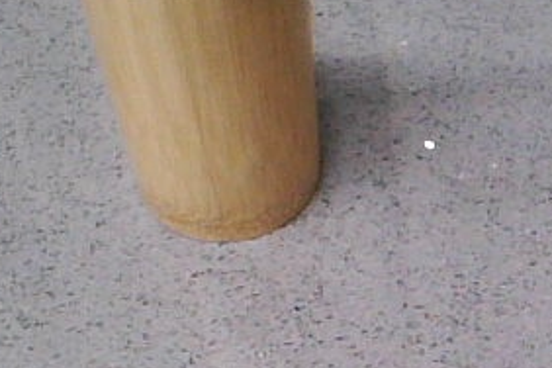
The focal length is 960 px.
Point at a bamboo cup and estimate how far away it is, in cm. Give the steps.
Location: (202, 40)
Edge pixels: (107, 74), (310, 15)
Span in pixels = √((310 − 107)² + (74 − 15)²) = 211 px
Physical span ≈ 7.5 cm
Distance = focal length × physical span ÷ span in pixels = 960 × 7.5 ÷ 211 = 34.1 cm
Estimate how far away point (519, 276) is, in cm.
39.6
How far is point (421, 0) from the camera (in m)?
0.513
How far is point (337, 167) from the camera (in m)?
0.432
